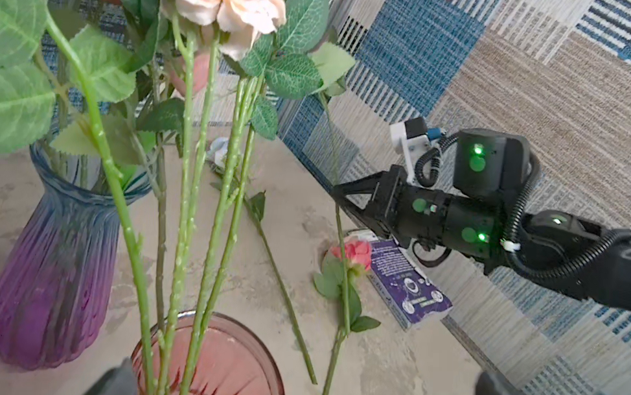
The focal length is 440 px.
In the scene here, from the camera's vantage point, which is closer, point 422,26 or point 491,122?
point 491,122

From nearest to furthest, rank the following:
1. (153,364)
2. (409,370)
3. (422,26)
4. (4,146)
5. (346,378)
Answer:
(4,146) < (153,364) < (346,378) < (409,370) < (422,26)

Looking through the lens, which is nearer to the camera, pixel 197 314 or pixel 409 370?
pixel 197 314

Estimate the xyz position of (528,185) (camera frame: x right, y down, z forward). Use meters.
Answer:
(0.208, -0.014, 0.433)

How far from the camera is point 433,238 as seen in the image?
1.603ft

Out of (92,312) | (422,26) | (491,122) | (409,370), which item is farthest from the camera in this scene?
(422,26)

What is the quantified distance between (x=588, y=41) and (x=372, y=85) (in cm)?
39.9

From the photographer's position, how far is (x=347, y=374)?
62.8 cm

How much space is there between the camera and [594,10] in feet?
2.14

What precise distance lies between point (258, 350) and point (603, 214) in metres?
0.63

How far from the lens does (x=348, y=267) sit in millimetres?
764

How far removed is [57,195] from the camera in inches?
12.72

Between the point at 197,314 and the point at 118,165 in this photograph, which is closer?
the point at 118,165

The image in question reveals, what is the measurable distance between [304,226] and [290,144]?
326 mm

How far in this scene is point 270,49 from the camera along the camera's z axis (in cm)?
26.3

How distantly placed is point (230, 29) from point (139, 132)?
0.07 meters

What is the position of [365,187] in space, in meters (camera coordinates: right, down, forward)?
(0.060, -0.015, 0.544)

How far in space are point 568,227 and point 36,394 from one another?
51.3 centimetres

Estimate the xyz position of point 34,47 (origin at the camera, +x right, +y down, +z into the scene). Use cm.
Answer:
(-10.4, -5.2, 15.3)

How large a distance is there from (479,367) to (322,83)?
26.10 inches

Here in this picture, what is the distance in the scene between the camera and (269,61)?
0.883ft

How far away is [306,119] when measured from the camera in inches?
41.52

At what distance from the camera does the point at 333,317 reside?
2.273 ft
